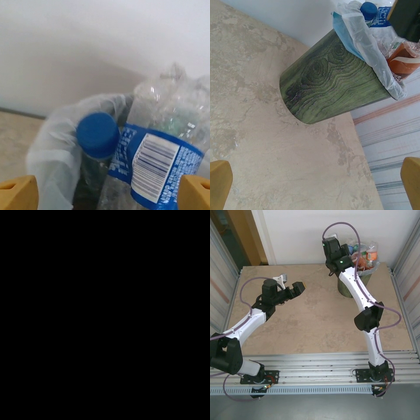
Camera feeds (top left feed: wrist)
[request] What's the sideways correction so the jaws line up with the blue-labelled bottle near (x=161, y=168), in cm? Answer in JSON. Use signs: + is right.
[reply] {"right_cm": 3.2}
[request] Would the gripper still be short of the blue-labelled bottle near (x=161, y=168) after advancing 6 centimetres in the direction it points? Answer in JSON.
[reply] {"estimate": false}
